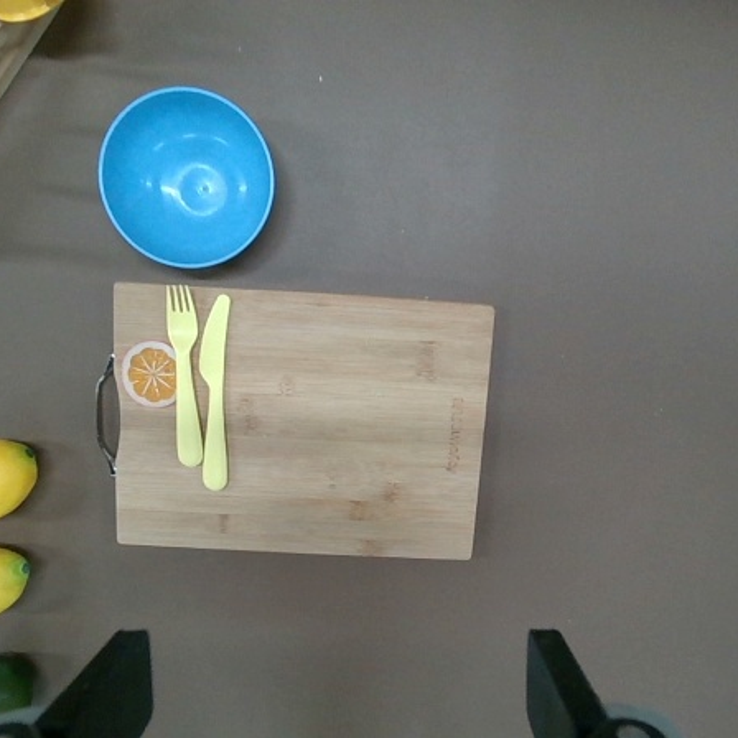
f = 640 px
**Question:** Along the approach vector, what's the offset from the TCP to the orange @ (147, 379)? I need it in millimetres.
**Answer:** 397mm

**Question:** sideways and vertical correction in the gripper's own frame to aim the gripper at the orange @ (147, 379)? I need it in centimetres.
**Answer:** left 19.4cm, then up 4.8cm

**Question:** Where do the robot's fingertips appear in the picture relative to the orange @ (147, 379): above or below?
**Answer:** below

